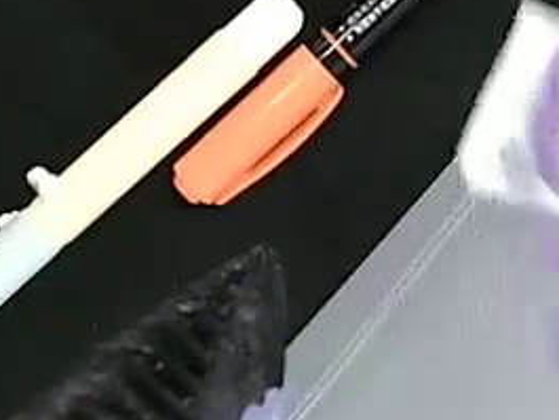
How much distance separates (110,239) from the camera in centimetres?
21.1

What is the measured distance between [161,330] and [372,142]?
98 mm

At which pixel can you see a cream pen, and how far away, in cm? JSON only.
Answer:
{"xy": [85, 201], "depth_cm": 20.4}

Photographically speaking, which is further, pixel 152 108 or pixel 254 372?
pixel 152 108

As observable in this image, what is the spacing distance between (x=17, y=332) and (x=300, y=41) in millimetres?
89

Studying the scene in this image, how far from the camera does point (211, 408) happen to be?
0.11 m

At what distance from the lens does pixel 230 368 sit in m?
0.12

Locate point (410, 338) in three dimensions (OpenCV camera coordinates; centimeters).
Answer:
(3.0, 3.0, 21.8)

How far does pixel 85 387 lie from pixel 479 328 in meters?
0.13

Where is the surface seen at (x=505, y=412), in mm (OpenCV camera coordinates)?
(53, 48, 223)

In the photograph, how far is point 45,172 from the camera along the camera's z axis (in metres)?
0.21

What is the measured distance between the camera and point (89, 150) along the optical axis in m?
0.20

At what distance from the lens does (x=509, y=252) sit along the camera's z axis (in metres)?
0.21

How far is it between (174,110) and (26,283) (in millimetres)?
52

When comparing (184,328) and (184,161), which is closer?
(184,328)

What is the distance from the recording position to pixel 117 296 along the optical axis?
0.706ft

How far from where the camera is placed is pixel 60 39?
199 millimetres
